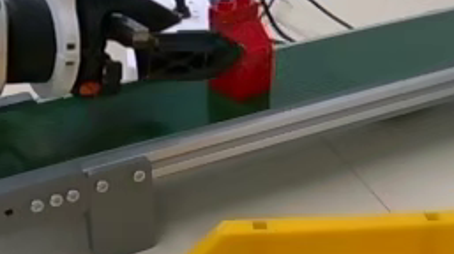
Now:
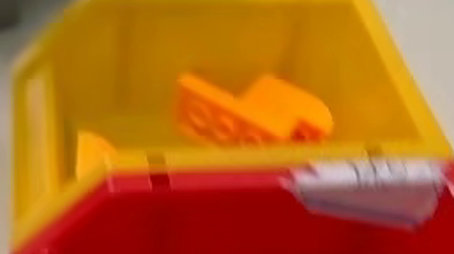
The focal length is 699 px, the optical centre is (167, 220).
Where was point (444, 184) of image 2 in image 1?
out of view
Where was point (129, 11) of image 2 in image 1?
[262, 243]
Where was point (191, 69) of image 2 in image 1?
out of view
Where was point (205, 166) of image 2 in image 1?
out of view
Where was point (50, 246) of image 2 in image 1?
out of view
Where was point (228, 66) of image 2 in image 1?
out of view
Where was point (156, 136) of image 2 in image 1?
out of view
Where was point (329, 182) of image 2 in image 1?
out of view
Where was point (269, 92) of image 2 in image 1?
out of view
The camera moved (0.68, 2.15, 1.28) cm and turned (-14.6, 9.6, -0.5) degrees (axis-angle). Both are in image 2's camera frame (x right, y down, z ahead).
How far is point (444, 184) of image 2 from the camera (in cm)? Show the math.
Match in image 1: out of view, so can't triangulate
Estimated depth ~ 26.0 cm
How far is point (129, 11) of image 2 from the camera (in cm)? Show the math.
Match in image 1: (262, 243)
Lens distortion: small
Without the rotation = (262, 243) rotated by (14.6, -9.6, 0.5) degrees = (145, 63)
Parallax in y = 63 - 11 = 52 px
Pixels from centre = 63 - 220 = -157 px
Depth = (focal length * move down - pixels from centre * move ahead) / parallax = (699 * 2.15 - (-157) * 1.28) / 52 = (1502.85 - (-200.96)) / 52 = 1703.81 / 52 = 32.8 cm
